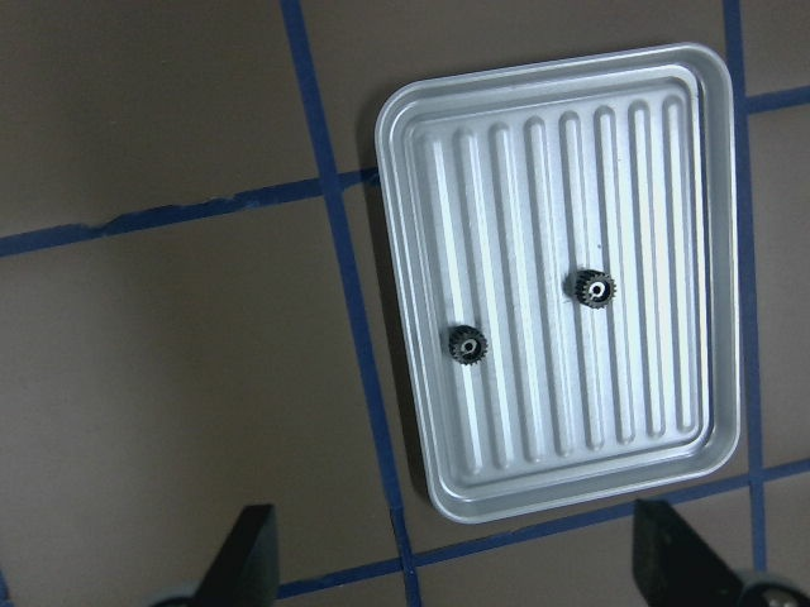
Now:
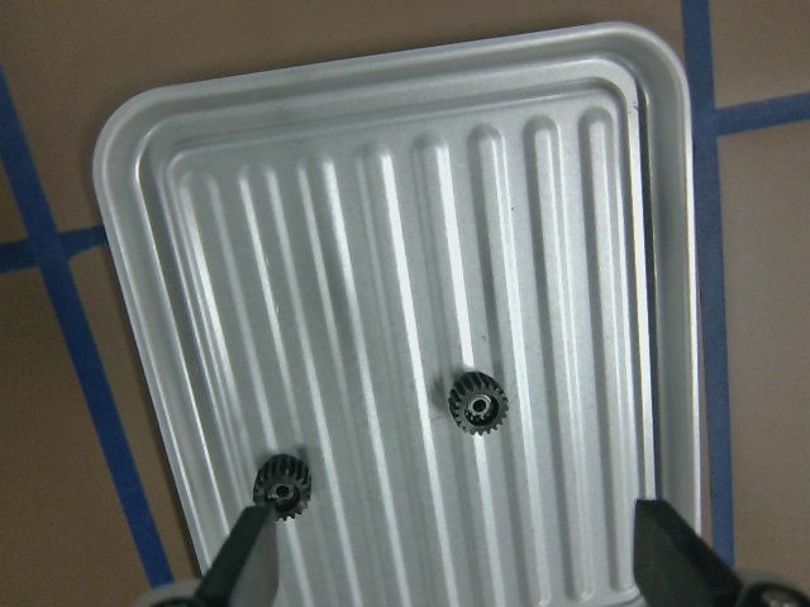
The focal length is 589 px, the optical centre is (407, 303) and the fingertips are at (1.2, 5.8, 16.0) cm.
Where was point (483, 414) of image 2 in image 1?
[599, 295]
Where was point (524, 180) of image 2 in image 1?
[627, 141]
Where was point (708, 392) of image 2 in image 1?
[742, 288]
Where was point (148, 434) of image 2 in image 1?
[380, 310]
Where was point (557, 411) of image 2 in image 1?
[644, 297]
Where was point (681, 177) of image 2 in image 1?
[727, 142]
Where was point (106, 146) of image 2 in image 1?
[383, 117]
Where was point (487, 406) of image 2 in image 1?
[602, 290]
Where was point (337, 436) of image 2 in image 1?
[500, 313]
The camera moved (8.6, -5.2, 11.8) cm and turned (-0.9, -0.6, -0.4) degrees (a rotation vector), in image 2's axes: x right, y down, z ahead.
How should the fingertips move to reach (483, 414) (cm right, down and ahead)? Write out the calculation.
Match in image 1: (599, 295)
Lens distortion: small
Corrected for the turn = (599, 295) rotated by (0.9, 0.6, 0.4) degrees = (606, 287)
Parallax in y = 287 - 414 = -127 px
Pixels from centre = 287 - 303 = -16 px
Depth = (focal length × move down - pixels from centre × move ahead) / parallax = (589 × (-5.2) - (-16) × 11.8) / (-127) = (-3062.8 - (-188.8)) / (-127) = -2874 / (-127) = 22.6 cm
Right of the camera = (x - centre x) × depth / focal length = (483 - 407) × 22.6 / 589 = 2.9 cm
Down from the camera = (y - centre y) × depth / focal length = (414 - 303) × 22.6 / 589 = 4.3 cm
From the fingertips = (right, down, depth) - fingertips = (2.9, 4.3, 22.6) - (1.2, 5.8, 16.0) = (1.7, -1.5, 6.6) cm
If I closed now, would that point be between the fingertips? no
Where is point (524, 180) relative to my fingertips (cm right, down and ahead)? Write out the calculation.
Match in image 1: (627, 141)
Lens distortion: small
Corrected for the turn = (627, 141) rotated by (0.9, 0.6, 0.4) degrees = (636, 132)
Parallax in x = 636 - 524 = 112 px
Pixels from centre = 636 - 407 = 229 px
Depth = (focal length × move right - pixels from centre × move ahead) / parallax = (589 × 8.6 - 229 × 11.8) / 112 = (5065.4 - 2702.2) / 112 = 2363.2 / 112 = 21.1 cm
Right of the camera = (x - centre x) × depth / focal length = (524 - 407) × 21.1 / 589 = 4.2 cm
Down from the camera = (y - centre y) × depth / focal length = (180 - 303) × 21.1 / 589 = -4.4 cm
From the fingertips = (right, down, depth) - fingertips = (4.2, -4.4, 21.1) - (1.2, 5.8, 16.0) = (3.0, -10.2, 5.1) cm
If I closed now, would that point be between the fingertips? no
